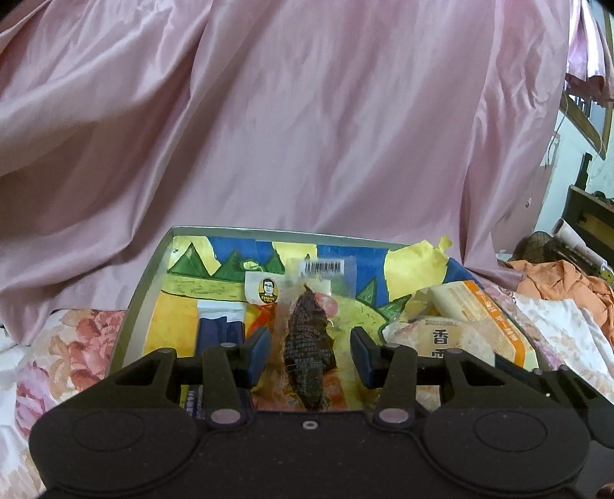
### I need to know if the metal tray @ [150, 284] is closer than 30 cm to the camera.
Yes.

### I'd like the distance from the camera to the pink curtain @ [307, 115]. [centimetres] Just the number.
34.5

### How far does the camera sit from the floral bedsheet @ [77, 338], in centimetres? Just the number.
16.5

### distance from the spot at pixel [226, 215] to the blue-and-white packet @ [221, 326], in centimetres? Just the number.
19.7

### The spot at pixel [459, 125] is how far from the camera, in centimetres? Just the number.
40.7

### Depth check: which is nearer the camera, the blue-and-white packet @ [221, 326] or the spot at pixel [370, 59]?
blue-and-white packet @ [221, 326]

